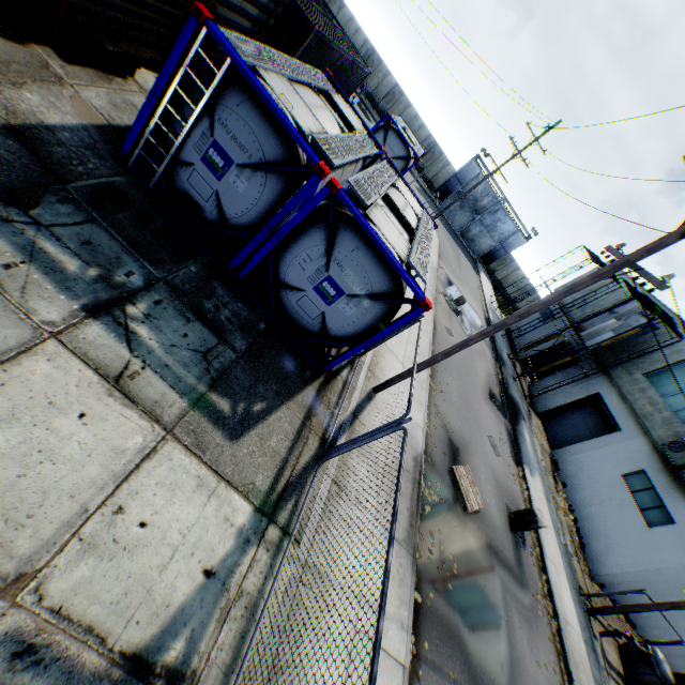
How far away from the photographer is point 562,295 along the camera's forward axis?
689 centimetres

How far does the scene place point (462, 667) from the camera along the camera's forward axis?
7.17m

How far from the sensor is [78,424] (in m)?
4.09

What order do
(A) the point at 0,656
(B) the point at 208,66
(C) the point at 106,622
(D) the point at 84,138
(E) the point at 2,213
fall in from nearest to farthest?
1. (A) the point at 0,656
2. (C) the point at 106,622
3. (E) the point at 2,213
4. (B) the point at 208,66
5. (D) the point at 84,138

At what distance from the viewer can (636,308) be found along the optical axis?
21.5m

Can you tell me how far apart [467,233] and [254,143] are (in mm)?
40819

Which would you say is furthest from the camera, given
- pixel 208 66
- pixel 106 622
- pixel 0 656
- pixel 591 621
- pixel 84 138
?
pixel 591 621

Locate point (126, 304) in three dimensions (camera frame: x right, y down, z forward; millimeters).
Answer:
(-3326, -586, 5281)

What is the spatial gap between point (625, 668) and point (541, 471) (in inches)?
297

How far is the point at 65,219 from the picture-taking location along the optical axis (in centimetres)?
521

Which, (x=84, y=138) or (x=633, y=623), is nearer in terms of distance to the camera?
(x=84, y=138)

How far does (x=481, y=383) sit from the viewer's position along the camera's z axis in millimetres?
18312

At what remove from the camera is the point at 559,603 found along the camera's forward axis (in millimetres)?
11781

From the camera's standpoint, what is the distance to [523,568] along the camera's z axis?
37.7ft

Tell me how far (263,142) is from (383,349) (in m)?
6.94

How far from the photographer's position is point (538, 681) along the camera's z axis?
8.98 metres

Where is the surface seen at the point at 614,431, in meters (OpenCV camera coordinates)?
(15.82, 5.19, 19.89)

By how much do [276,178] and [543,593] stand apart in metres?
15.1

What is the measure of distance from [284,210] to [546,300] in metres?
5.55

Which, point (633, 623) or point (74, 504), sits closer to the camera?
point (74, 504)

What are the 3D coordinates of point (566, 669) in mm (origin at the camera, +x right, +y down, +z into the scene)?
(6649, 9696, 10156)

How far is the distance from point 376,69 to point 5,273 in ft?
140

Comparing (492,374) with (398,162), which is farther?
(492,374)
